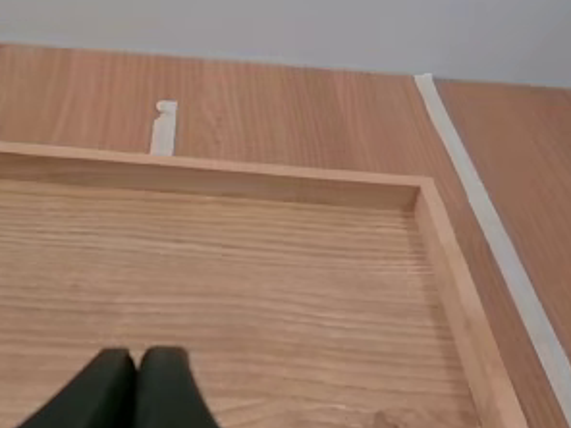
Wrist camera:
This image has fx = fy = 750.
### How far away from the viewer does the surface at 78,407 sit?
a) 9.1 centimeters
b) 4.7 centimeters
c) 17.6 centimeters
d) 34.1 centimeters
a

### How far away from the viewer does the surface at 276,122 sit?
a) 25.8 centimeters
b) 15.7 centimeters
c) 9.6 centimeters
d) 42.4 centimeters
d

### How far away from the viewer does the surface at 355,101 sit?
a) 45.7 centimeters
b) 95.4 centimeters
a

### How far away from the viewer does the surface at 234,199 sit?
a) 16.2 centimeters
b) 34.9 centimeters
b

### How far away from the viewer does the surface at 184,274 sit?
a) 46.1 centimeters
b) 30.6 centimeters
b

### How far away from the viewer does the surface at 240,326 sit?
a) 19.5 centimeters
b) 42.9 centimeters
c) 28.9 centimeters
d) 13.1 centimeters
c

